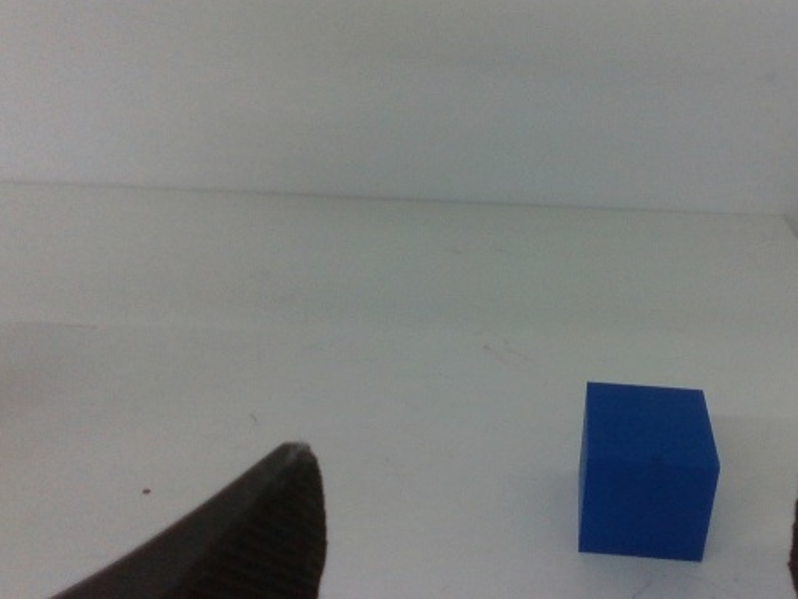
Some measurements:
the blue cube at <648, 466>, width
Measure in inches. 1.9
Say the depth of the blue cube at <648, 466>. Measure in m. 0.287
